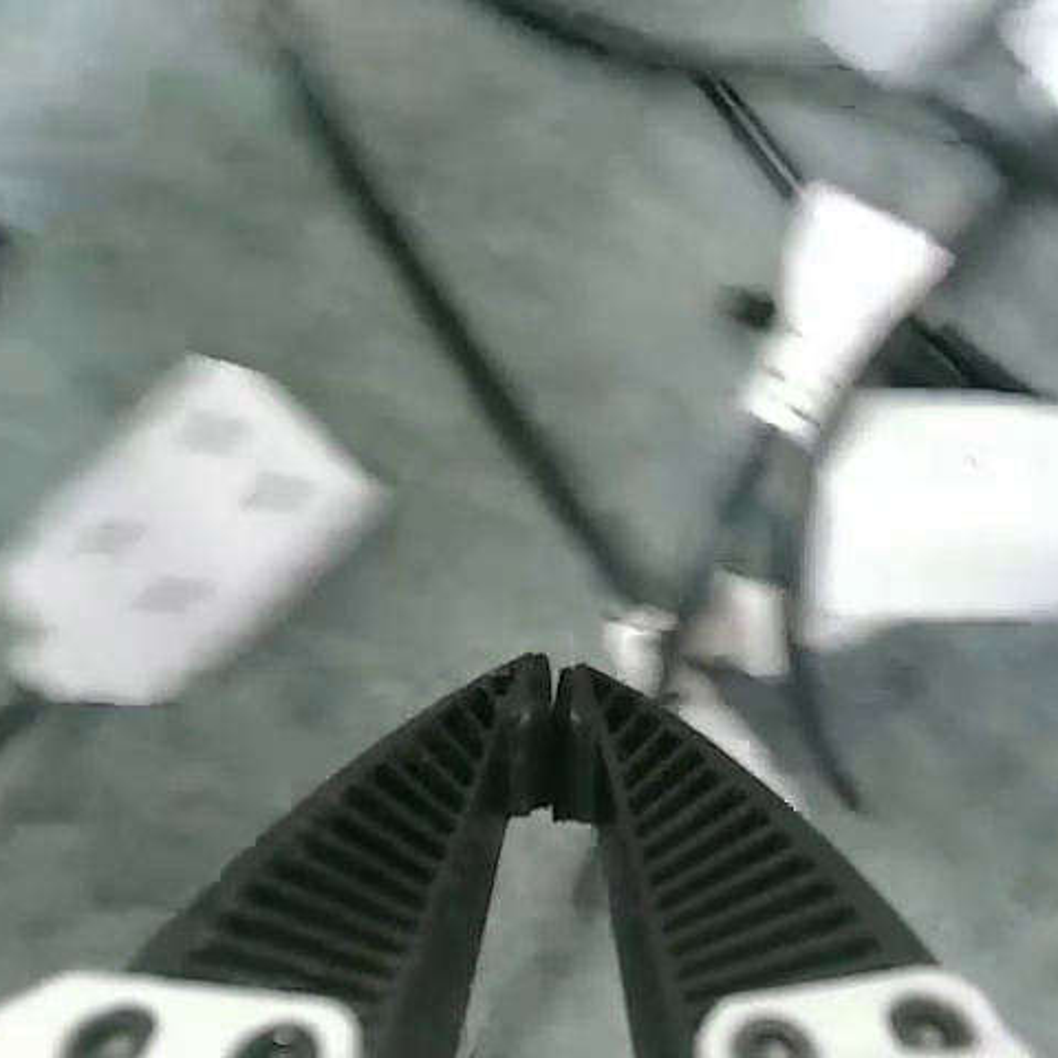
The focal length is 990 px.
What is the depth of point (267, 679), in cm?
16.8
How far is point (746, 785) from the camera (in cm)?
10.4
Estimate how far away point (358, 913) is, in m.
0.086
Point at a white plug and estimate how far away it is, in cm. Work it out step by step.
Position in the image: (223, 501)
Edges: (34, 686), (305, 415)
Size in pixels = √((305 − 34)² + (686 − 415)²) = 383 px
True size ≈ 5.5 cm
Depth = focal length × true size / size in pixels = 990 × 5.5 / 383 = 14.2 cm
